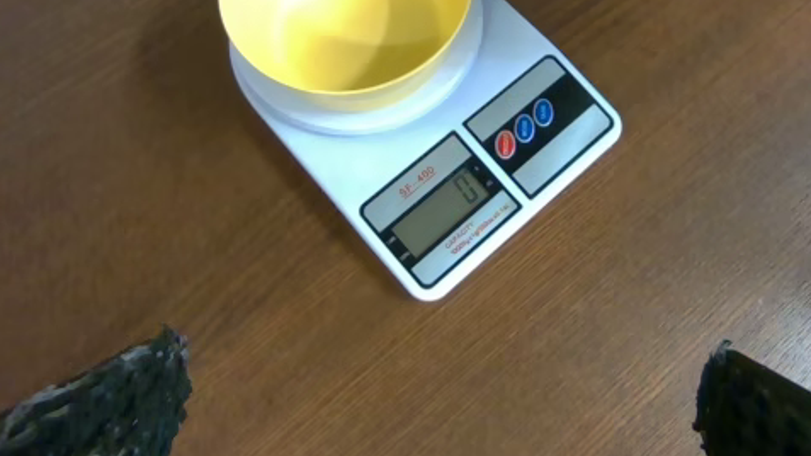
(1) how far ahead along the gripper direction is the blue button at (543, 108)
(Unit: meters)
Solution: Something like 0.225m.
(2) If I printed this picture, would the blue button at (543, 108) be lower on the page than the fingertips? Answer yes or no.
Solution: No.
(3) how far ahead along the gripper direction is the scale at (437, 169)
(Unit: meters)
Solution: Something like 0.198m.
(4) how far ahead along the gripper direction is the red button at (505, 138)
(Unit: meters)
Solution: Something like 0.212m.
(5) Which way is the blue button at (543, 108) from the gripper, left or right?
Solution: Going by the photo, right.
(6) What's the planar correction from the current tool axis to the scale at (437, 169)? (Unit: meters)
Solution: To line the gripper up with the scale at (437, 169) in its own frame, it should move 0.007m to the left and 0.053m down.
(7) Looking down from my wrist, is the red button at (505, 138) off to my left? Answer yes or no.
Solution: no
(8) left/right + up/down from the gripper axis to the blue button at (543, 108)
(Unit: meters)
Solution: The gripper should go 0.052m to the right and 0.028m down.
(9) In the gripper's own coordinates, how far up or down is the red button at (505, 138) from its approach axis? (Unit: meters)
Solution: In the gripper's frame, the vertical correction needed to align with the red button at (505, 138) is 0.041m down.
